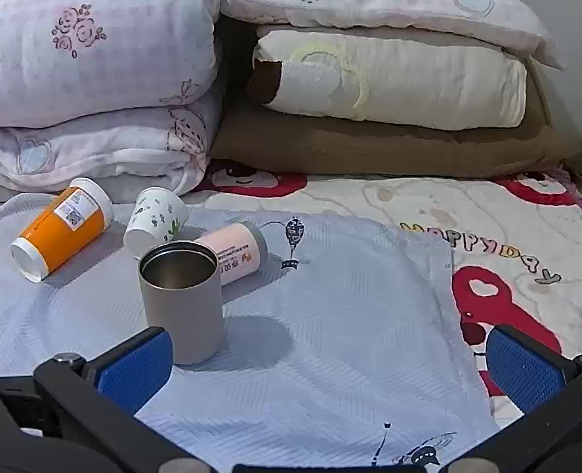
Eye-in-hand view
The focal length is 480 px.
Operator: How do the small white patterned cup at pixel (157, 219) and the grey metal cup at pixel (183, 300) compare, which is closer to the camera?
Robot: The grey metal cup
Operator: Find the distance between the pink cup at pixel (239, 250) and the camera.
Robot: 563 mm
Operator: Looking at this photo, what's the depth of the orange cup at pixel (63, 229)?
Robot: 569 mm
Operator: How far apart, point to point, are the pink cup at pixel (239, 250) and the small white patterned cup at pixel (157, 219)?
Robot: 124 mm
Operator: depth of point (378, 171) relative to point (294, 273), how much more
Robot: 254 mm
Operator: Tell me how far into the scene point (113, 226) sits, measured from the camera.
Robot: 678 mm
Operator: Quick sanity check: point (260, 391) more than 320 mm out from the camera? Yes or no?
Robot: Yes
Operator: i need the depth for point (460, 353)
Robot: 518 mm
